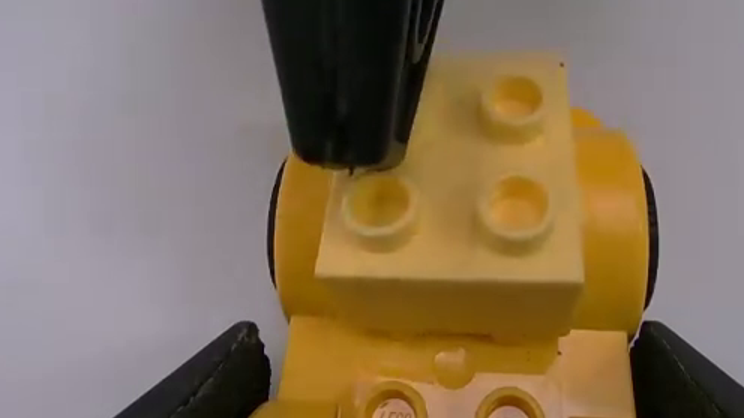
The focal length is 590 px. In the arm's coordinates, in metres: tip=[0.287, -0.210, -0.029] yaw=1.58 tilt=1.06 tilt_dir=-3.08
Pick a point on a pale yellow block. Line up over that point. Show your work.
Pale yellow block: pixel (449, 282)
Spot straight below the gripper: (441, 357)
Error right in the image ~ 0.003 m
Error up in the image ~ 0.002 m
Image right, in the arm's axes = (cos(yaw), sin(yaw)) = (cos(1.58), sin(1.58)) = (-0.009, 1.000)
Image up, in the arm's axes = (-sin(yaw), cos(yaw)) = (-1.000, -0.009)
Move = error right * image right + error up * image up = 0.003 * (-0.009, 1.000) + 0.002 * (-1.000, -0.009) = (-0.002, 0.003) m
Goal = tip + move = (0.287, -0.210) + (-0.002, 0.003) = (0.285, -0.207) m
Length of the move = sqrt((-0.002)**2 + 0.003**2) = 0.004 m
Lined up already (within 0.02 m)? 0.004 < 0.02, so yes
